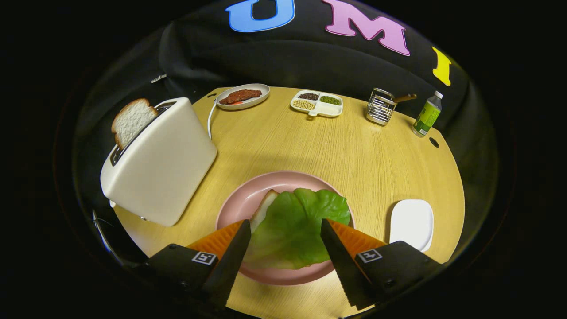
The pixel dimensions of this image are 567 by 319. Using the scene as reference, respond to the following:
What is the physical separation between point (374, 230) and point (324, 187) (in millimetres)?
131

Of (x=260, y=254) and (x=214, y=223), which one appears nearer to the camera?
(x=260, y=254)

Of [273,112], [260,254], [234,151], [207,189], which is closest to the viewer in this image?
[260,254]

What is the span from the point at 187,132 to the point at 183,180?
9.3 centimetres

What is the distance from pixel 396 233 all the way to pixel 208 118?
0.563 metres

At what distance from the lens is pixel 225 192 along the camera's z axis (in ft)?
0.824

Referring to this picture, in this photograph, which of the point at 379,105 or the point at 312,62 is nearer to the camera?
the point at 379,105

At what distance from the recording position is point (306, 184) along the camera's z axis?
0.230 meters

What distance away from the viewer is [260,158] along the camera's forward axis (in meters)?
0.301

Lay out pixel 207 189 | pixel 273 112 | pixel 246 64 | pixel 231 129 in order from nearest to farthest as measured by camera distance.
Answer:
1. pixel 207 189
2. pixel 231 129
3. pixel 273 112
4. pixel 246 64

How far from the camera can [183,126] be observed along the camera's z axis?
174 millimetres

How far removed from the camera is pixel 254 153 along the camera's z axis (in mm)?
312

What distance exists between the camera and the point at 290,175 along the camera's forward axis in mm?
231

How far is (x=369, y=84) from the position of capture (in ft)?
1.469

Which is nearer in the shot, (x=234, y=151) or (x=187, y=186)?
(x=187, y=186)

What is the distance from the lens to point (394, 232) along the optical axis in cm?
17.9

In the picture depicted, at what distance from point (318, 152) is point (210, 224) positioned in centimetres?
27.2

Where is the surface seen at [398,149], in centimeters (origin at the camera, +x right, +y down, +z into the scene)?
(30.5, -5.0, 31.2)

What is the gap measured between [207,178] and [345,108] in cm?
47.3

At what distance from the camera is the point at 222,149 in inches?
12.75

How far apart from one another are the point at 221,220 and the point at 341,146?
297mm

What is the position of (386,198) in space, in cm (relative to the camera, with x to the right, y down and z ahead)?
(19.3, 7.4, 23.0)

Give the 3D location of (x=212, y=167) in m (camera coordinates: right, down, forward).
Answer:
(-0.166, 0.006, 0.290)
